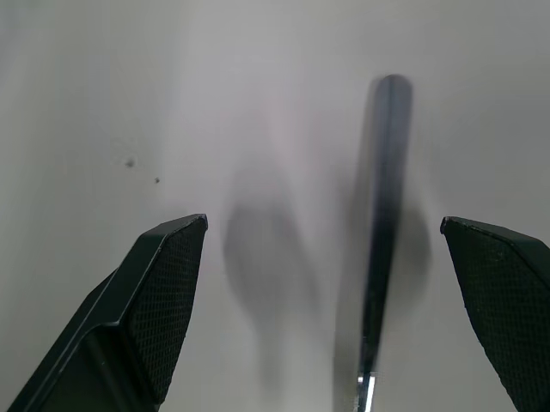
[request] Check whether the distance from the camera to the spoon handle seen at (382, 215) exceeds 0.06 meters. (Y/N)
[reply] Y
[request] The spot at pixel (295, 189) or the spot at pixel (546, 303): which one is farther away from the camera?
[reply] the spot at pixel (295, 189)
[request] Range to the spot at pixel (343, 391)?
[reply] 0.103 meters
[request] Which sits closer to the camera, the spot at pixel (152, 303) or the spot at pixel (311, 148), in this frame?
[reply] the spot at pixel (152, 303)
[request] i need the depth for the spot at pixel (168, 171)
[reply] 0.128 meters
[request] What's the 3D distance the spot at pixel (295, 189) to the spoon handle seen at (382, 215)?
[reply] 0.031 meters
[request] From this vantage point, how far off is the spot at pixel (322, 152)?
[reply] 0.124 meters
